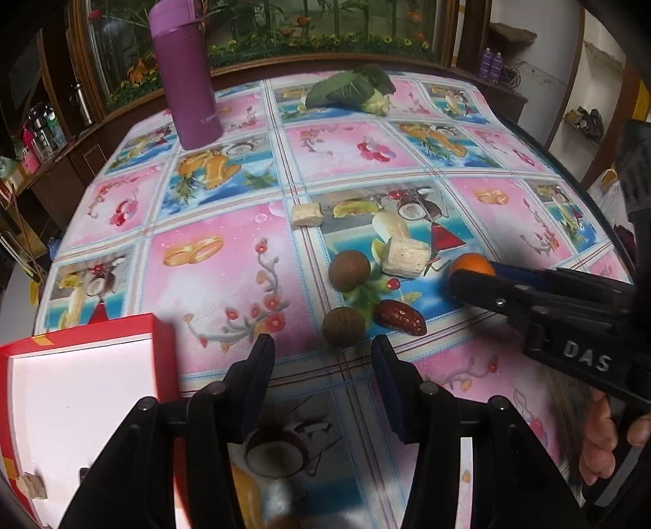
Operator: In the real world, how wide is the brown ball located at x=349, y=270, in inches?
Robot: Approximately 1.0 inches
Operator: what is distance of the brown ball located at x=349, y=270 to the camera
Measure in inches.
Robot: Approximately 5.7 inches
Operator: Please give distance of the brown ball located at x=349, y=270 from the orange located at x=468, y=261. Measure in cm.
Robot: Approximately 7.6 centimeters
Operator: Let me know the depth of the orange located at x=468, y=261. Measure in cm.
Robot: Approximately 13.6 centimeters
